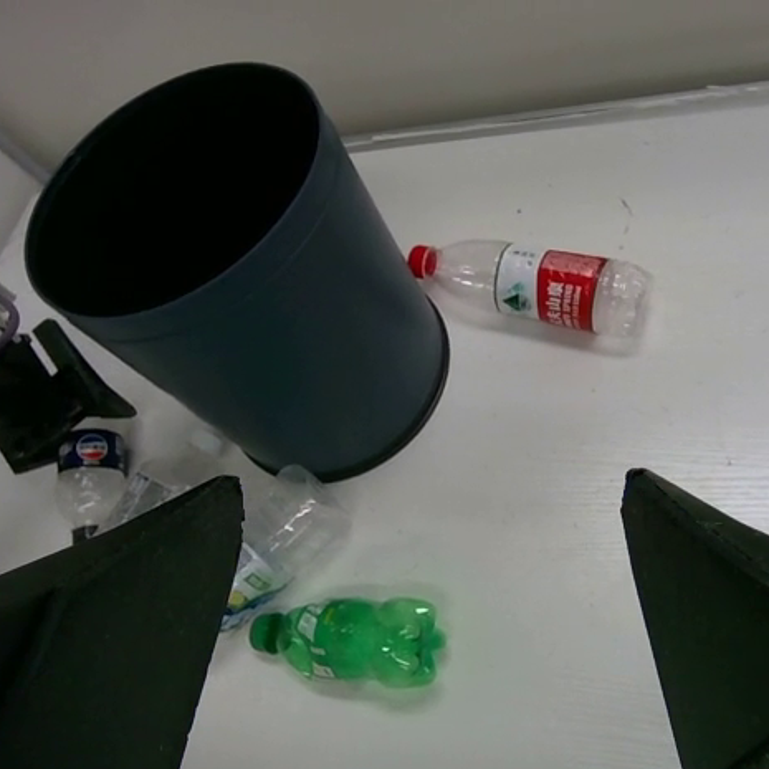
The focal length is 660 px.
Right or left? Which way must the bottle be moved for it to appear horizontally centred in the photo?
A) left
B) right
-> A)
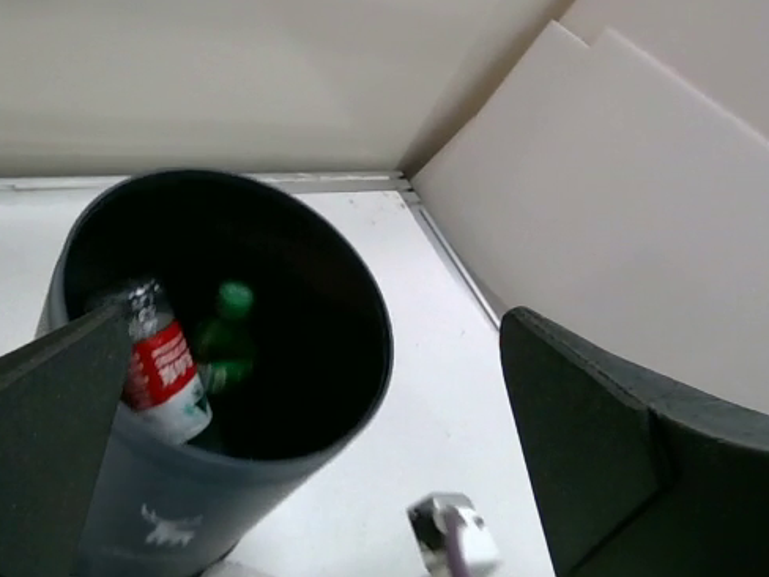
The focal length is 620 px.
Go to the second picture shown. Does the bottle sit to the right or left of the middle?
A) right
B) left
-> B)
